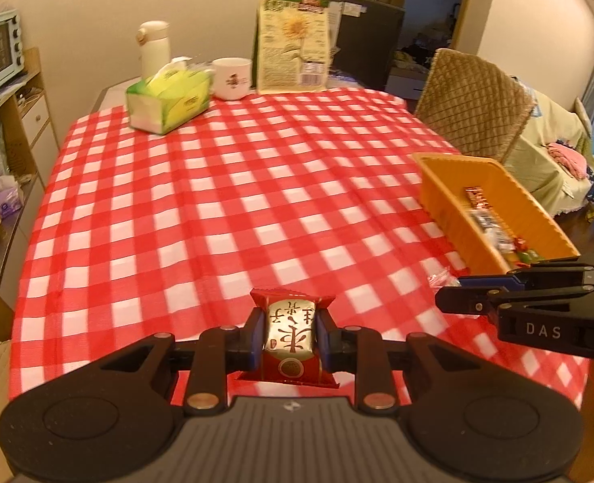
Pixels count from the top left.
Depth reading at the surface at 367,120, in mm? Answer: 612 millimetres
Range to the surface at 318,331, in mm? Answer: 125 millimetres
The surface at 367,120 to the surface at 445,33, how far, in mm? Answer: 4346 millimetres
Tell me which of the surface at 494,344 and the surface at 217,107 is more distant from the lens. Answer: the surface at 217,107
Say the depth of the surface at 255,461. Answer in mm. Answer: 43 millimetres
